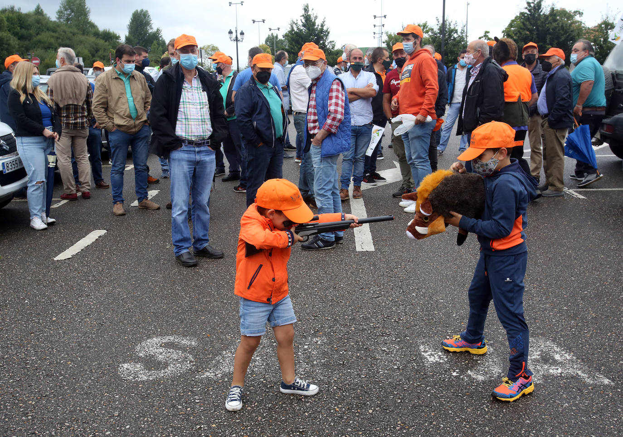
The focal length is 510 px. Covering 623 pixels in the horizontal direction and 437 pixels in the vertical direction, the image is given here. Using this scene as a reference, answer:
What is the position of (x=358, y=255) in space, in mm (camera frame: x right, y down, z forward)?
(519, 411, 5609)

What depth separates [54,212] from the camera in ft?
24.8

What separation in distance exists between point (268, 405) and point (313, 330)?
987 mm

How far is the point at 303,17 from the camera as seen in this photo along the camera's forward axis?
53750mm

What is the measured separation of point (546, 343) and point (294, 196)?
225cm

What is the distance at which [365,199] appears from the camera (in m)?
7.85

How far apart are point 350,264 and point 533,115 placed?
465cm

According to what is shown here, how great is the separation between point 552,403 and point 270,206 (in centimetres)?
205

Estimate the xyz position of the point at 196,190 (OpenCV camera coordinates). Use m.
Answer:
(-1.29, -0.31, 5.66)

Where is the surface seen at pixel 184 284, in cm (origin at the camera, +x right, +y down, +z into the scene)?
(-124, 64, 496)

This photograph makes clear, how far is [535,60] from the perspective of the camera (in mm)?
8438

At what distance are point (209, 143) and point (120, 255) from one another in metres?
1.63

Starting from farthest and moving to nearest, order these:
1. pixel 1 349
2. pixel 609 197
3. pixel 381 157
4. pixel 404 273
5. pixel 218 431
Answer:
pixel 381 157, pixel 609 197, pixel 404 273, pixel 1 349, pixel 218 431

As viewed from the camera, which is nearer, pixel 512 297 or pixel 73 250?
pixel 512 297

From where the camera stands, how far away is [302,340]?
3.86m

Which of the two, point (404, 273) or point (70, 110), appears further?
point (70, 110)

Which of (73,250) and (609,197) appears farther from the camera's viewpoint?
(609,197)

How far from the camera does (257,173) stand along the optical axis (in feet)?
20.2

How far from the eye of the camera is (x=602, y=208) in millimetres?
7004

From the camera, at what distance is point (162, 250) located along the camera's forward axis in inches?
234

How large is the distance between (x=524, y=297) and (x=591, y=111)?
5.21 metres

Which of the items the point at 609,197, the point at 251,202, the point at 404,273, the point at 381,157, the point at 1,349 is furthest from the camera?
the point at 381,157

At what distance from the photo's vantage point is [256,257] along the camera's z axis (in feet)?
9.72
